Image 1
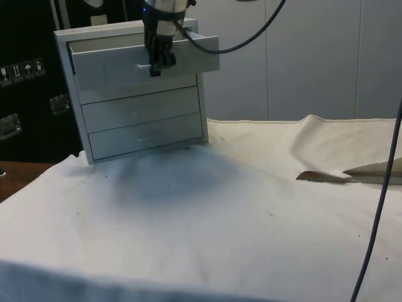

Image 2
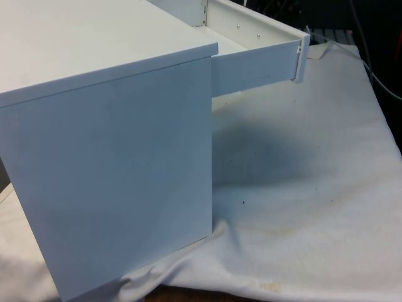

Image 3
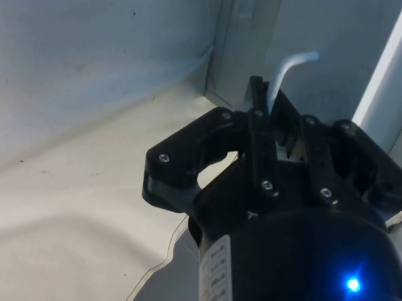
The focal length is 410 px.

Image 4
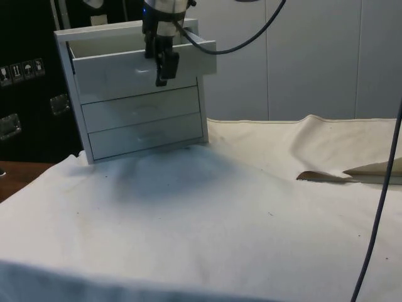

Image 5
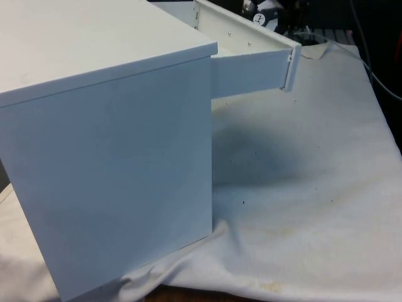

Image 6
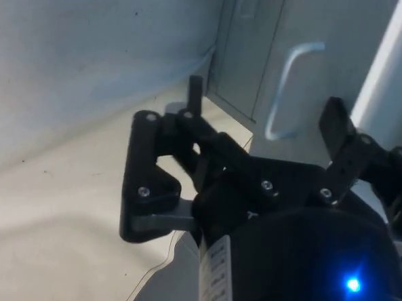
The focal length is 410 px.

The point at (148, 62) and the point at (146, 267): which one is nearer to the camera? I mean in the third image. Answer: point at (148, 62)
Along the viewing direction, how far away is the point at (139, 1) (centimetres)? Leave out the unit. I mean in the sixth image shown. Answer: 46.7
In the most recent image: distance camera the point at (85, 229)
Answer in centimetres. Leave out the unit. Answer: 62.0
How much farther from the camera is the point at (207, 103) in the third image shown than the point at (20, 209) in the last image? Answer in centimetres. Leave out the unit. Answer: 11.0
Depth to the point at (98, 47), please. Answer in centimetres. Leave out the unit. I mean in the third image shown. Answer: 46.8
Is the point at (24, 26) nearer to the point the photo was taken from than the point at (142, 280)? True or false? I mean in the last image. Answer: True
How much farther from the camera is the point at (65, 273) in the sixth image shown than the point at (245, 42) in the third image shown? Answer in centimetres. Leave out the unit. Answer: 11.9
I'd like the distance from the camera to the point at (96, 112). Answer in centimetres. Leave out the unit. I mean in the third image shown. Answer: 51.4
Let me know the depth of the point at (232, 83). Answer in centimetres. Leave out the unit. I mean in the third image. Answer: 57.1
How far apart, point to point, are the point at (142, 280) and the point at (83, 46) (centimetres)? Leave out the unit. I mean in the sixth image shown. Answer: 50.2
